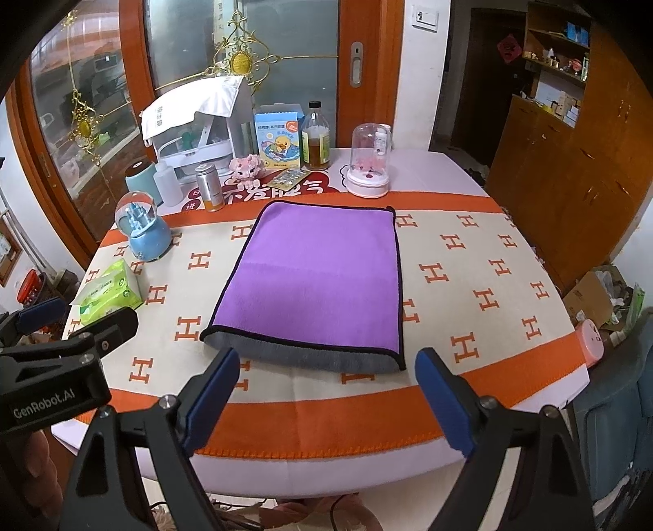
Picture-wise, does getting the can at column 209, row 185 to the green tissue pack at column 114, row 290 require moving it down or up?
Down
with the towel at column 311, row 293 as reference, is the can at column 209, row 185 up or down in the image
Up
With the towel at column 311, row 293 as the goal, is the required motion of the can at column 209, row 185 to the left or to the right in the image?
Right
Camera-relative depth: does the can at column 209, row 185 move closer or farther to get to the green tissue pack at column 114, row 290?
Closer
